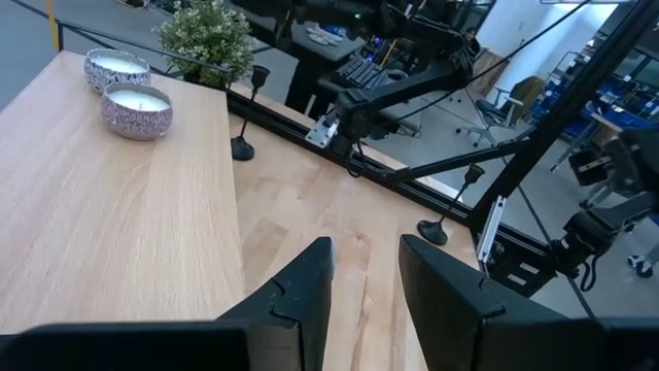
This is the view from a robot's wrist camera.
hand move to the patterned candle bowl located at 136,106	Left 20.0 cm, up 2.1 cm, forward 23.1 cm.
